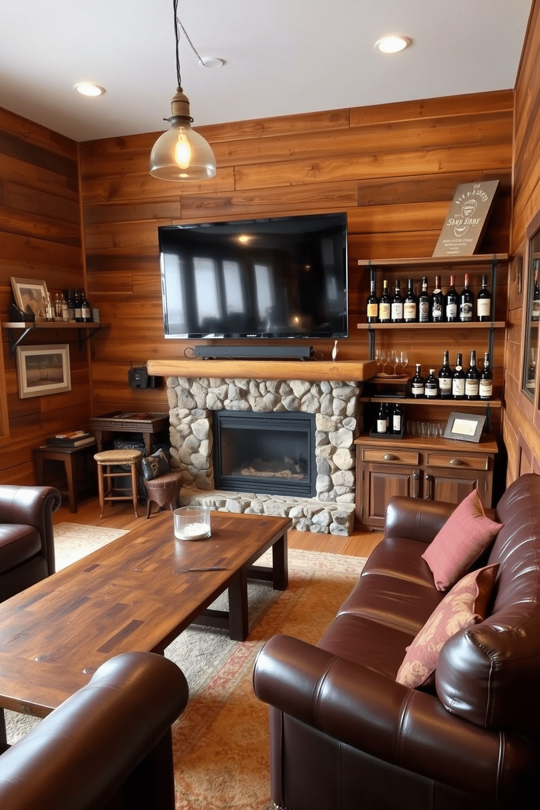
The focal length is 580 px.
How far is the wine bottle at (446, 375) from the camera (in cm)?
398.8
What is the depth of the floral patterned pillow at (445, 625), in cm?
153.3
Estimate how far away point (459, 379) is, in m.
3.957
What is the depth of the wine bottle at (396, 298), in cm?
403.1
